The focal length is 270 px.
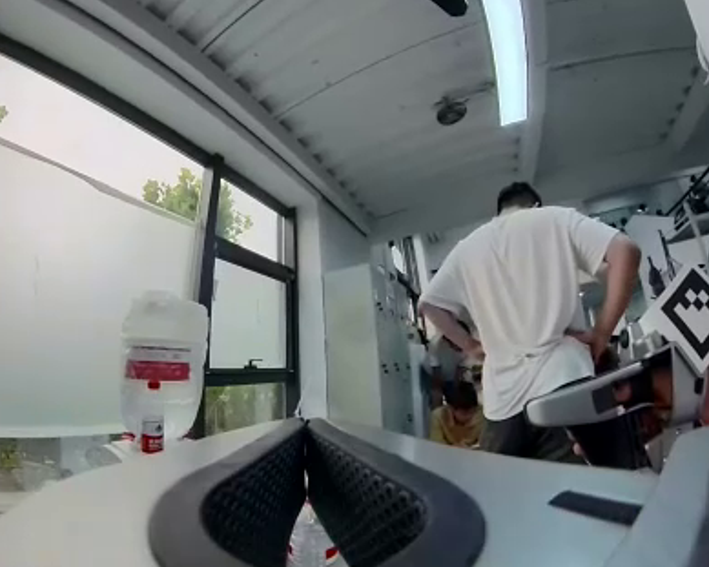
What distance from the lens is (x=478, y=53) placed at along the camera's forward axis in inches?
59.36

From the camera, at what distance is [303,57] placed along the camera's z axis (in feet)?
4.707

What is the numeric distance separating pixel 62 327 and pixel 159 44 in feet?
4.932

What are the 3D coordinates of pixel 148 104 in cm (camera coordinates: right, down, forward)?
(-116.7, -108.6, 117.7)

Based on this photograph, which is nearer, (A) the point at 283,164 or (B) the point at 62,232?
(B) the point at 62,232

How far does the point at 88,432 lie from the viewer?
2.461 feet

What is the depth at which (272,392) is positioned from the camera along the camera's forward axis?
1.937 m

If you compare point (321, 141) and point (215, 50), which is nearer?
point (215, 50)

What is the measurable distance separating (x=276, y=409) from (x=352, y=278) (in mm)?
1171

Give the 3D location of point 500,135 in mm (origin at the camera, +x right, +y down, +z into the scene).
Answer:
(1359, -1319, 2272)

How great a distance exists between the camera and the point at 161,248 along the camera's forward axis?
1.281 metres

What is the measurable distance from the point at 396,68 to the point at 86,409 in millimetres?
2586

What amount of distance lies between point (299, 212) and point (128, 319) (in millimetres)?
2022

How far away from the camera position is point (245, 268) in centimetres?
182.8

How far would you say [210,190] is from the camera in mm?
1610

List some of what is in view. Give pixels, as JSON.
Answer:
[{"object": "frosted window", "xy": [22, 278]}]

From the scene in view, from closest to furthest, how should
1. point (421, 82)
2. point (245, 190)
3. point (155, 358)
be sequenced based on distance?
point (155, 358) < point (421, 82) < point (245, 190)

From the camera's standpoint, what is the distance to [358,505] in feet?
0.239
